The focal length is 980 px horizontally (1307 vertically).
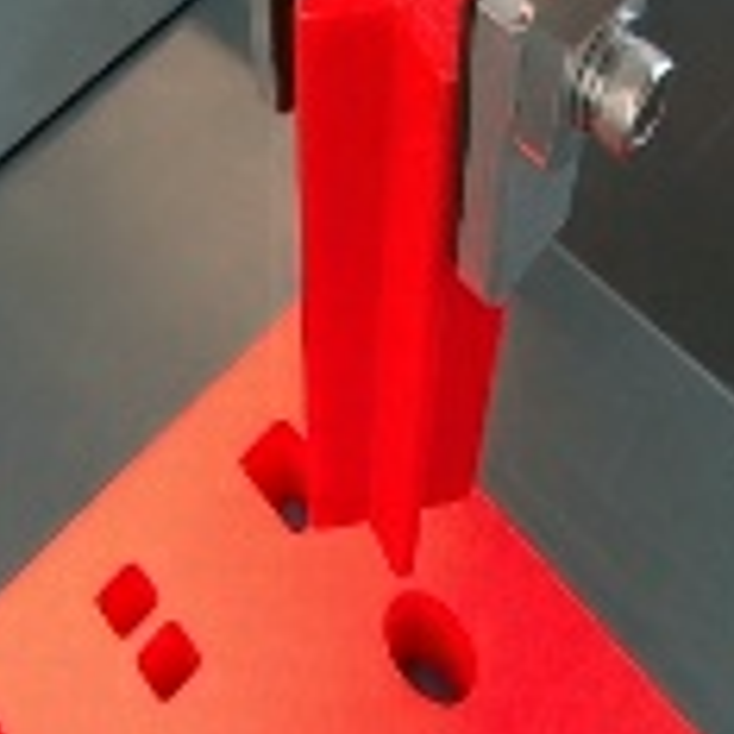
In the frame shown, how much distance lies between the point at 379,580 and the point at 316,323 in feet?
0.701

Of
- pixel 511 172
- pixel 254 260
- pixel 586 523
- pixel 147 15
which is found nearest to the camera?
pixel 511 172

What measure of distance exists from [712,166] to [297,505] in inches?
7.94

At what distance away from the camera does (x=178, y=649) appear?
364mm

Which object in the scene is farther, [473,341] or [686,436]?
[686,436]

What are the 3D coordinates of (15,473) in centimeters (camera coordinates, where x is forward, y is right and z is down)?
(43.9, -15.8, 3.6)

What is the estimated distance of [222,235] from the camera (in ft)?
1.633

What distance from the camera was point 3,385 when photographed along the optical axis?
18.08 inches

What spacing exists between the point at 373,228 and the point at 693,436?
1.095 ft

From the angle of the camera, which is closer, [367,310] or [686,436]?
[367,310]

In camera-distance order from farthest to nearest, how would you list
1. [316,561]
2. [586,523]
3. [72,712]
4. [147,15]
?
[147,15], [586,523], [316,561], [72,712]

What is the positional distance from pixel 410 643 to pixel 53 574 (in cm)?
13.7

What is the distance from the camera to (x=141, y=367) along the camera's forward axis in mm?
463

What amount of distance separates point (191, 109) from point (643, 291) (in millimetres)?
251

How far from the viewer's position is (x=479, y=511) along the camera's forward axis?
0.373 m

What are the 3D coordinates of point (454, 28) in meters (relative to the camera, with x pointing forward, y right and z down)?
(0.123, 0.011, -0.032)

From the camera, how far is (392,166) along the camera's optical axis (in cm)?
13.9

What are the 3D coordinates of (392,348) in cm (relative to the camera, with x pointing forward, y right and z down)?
(16.0, 0.4, -0.2)

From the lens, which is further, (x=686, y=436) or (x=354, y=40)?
(x=686, y=436)

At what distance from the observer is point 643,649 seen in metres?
0.402

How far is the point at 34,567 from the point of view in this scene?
36.5 cm

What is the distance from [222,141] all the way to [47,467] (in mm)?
166

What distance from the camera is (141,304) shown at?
0.480m
